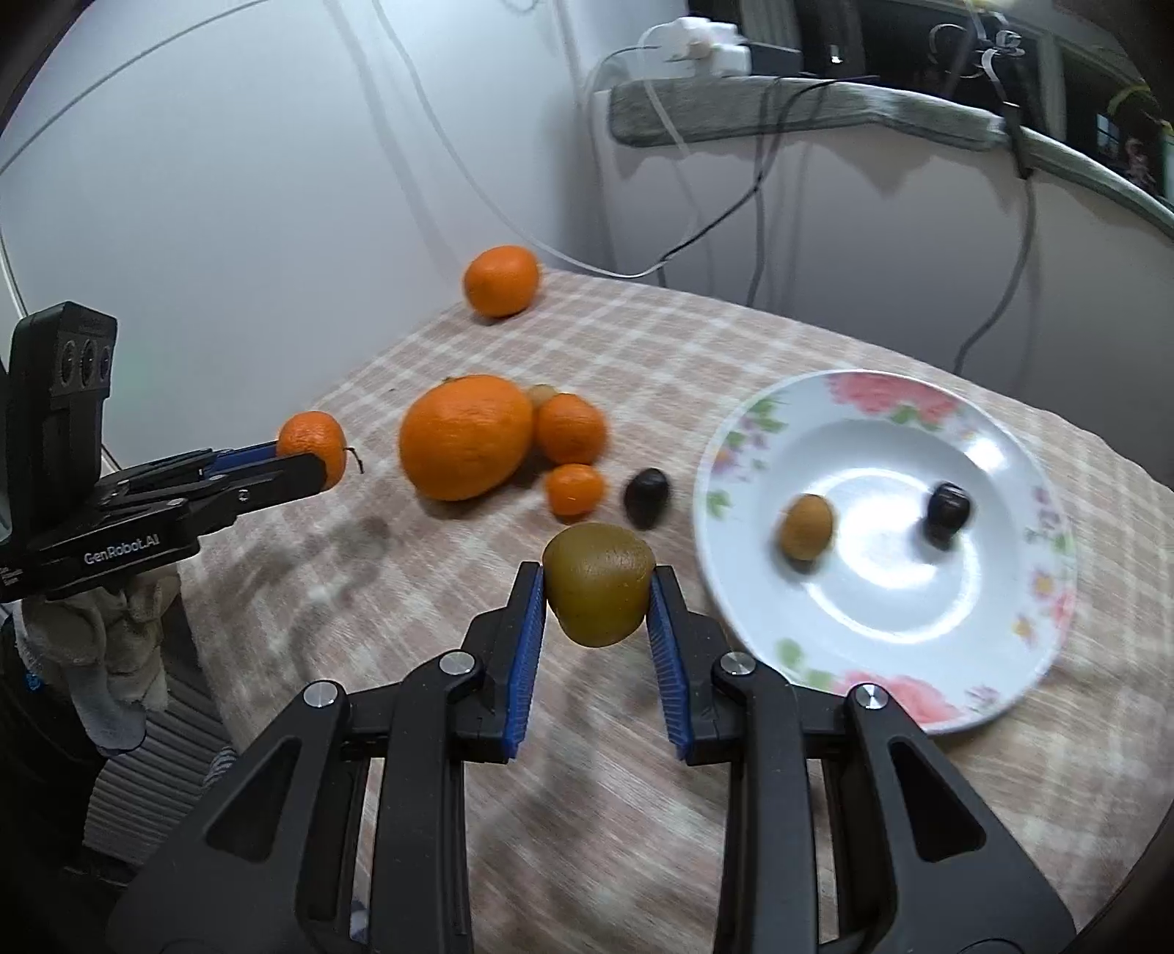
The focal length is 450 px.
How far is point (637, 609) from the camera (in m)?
0.114
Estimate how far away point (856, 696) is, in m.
0.065
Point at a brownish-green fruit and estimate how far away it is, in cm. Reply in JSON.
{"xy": [596, 568], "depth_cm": 11.2}
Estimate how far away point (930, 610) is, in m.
0.140
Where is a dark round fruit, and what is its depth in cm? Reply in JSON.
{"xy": [646, 494], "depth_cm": 20.0}
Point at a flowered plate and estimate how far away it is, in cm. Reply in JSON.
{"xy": [963, 627], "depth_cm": 12.6}
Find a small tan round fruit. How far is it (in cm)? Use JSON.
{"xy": [808, 521], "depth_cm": 16.1}
